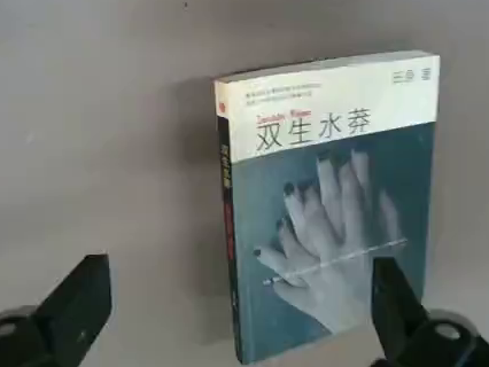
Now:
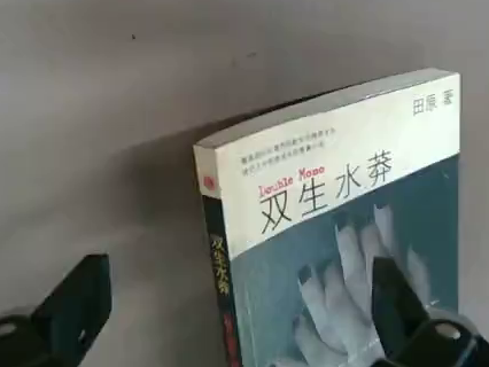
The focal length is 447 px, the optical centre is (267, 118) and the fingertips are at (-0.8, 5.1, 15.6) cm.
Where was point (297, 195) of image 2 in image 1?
[288, 128]
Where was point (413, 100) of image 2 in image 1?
[393, 72]
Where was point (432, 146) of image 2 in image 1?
[408, 111]
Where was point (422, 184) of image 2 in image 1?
[398, 141]
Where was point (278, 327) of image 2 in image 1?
[265, 222]
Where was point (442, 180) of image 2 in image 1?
[417, 141]
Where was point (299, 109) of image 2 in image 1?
[296, 67]
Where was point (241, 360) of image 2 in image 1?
[234, 239]
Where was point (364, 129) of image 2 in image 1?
[347, 88]
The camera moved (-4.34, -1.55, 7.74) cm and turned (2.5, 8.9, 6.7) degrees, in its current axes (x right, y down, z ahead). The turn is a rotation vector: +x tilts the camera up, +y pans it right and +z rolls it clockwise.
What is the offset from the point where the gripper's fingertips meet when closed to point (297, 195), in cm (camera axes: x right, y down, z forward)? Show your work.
Match in image 1: (288, 128)
Lens distortion: small
With the camera's turn undone = (288, 128) rotated by (-2.5, -8.9, -6.7) degrees = (221, 149)
Disparity in x = 221 − 297 = -76 px
Pixels from centre = 221 − 267 = -46 px
Depth = (focal length × move right − pixels from centre × move ahead) / disparity = (447 × (-4.34) − (-46) × 7.74) / (-76) = (-1939.98 − (-356.04)) / (-76) = -1583.94 / (-76) = 20.8 cm
Right of the camera = (x − centre x) × depth / focal length = (297 − 267) × 20.8 / 447 = 1.4 cm
Down from the camera = (y − centre y) × depth / focal length = (195 − 118) × 20.8 / 447 = 3.6 cm
Offset = (right, down, depth) − fingertips = (1.4, 3.6, 20.8) − (-0.8, 5.1, 15.6) = (2.2, -1.5, 5.2) cm
Between the fingers? no
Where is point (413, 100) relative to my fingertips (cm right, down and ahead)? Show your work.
Match in image 1: (393, 72)
Lens distortion: small
With the camera's turn undone = (393, 72) rotated by (-2.5, -8.9, -6.7) degrees = (316, 83)
Disparity in x = 316 − 413 = -97 px
Pixels from centre = 316 − 267 = 49 px
Depth = (focal length × move right − pixels from centre × move ahead) / disparity = (447 × (-4.34) − 49 × 7.74) / (-97) = (-1939.98 − 379.26) / (-97) = -2319.24 / (-97) = 23.9 cm
Right of the camera = (x − centre x) × depth / focal length = (413 − 267) × 23.9 / 447 = 7.8 cm
Down from the camera = (y − centre y) × depth / focal length = (100 − 118) × 23.9 / 447 = -1.0 cm
Offset = (right, down, depth) − fingertips = (7.8, -1.0, 23.9) − (-0.8, 5.1, 15.6) = (8.6, -6.1, 8.3) cm
Between the fingers? no
